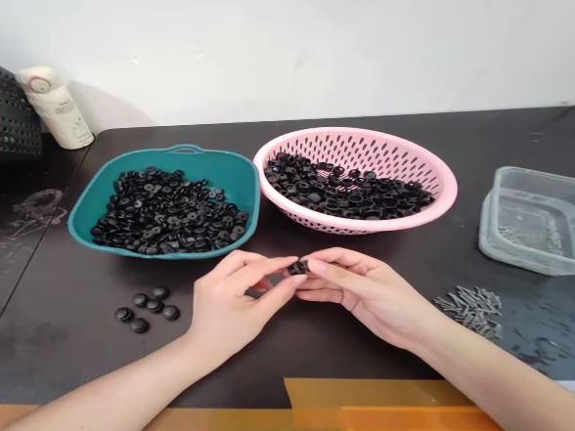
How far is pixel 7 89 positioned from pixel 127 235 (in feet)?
1.170

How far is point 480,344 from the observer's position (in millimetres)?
295

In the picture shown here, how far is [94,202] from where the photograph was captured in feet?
1.125

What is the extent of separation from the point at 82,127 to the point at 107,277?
0.373 m

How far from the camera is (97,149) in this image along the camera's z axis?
20.47 inches

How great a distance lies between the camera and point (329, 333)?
1.195ft

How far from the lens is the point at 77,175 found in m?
0.459

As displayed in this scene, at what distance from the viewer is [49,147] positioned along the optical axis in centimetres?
47.8

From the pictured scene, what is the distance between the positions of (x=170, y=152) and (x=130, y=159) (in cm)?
5.9

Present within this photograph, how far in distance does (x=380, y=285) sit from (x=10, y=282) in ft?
1.351

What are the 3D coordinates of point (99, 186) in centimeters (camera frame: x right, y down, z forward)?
(-23.9, -4.7, 35.0)

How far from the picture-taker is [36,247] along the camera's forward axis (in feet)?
1.166

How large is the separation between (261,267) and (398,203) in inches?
9.06

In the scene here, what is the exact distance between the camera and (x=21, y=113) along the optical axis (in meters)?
0.391

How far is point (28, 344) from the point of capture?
28.3 cm

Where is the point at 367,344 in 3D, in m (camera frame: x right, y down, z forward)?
(0.074, 0.173, 0.365)

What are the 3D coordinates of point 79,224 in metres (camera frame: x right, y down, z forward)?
(-0.230, 0.016, 0.304)
